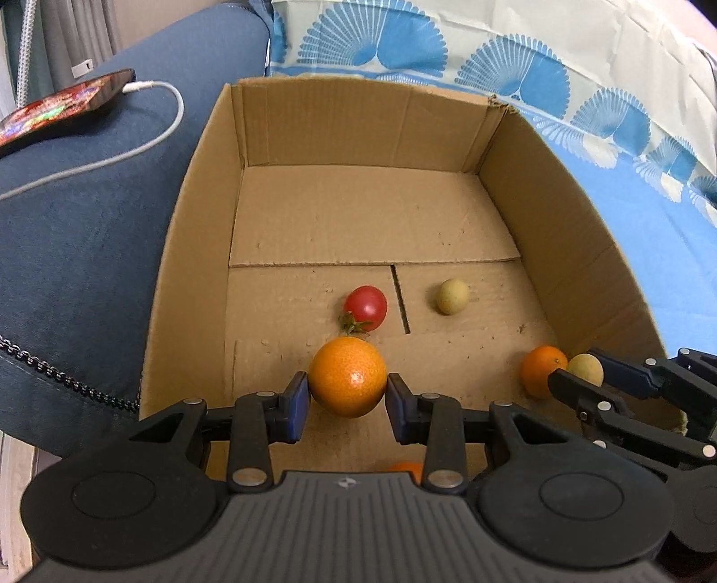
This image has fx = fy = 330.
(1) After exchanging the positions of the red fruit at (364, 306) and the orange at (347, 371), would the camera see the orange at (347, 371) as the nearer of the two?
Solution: No
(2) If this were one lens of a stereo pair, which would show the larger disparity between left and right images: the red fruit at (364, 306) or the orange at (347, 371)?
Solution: The orange
